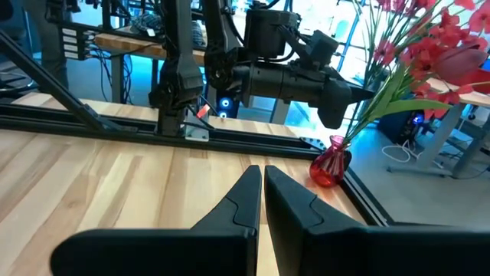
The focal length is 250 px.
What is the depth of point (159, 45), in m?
1.425
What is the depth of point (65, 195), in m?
0.359
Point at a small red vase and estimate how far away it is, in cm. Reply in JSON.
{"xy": [327, 167], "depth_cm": 48.4}
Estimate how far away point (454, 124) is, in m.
2.210
